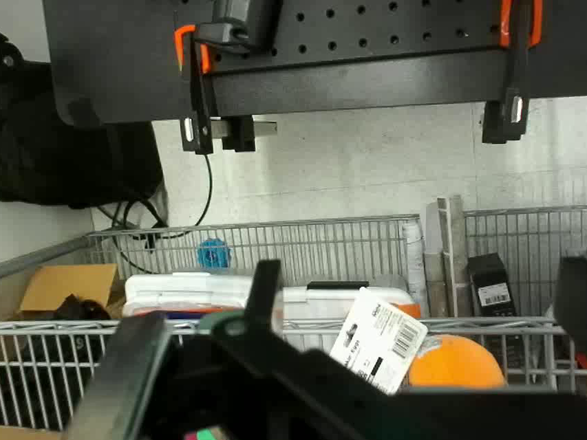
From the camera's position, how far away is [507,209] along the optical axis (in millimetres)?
1031

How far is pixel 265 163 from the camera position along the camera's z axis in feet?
4.125

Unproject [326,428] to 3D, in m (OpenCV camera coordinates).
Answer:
(0.005, 0.033, 0.079)

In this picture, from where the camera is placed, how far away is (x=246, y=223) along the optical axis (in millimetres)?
1178

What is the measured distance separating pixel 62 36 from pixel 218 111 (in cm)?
16.8

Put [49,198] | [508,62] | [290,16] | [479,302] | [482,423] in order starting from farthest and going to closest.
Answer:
[49,198] → [479,302] → [290,16] → [508,62] → [482,423]

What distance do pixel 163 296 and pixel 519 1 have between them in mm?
842

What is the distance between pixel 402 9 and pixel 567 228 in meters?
0.814

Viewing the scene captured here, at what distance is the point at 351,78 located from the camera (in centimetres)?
42.5

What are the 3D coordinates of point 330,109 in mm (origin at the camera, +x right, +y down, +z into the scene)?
(33, -96, 439)

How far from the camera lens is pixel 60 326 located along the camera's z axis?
0.622 meters

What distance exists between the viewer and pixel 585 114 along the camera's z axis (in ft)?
3.414

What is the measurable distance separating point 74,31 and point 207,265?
839 millimetres

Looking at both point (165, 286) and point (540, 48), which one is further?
point (165, 286)

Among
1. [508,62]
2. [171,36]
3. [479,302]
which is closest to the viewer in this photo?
[508,62]

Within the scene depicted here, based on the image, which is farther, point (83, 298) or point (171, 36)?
point (83, 298)

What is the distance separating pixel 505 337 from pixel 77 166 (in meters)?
0.877

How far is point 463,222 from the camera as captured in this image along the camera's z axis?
3.251 feet

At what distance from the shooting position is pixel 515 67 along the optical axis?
13.95 inches

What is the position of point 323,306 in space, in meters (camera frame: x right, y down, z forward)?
(0.056, 0.161, 0.939)

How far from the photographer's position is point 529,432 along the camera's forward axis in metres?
0.080

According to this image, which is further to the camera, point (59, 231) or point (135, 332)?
point (59, 231)
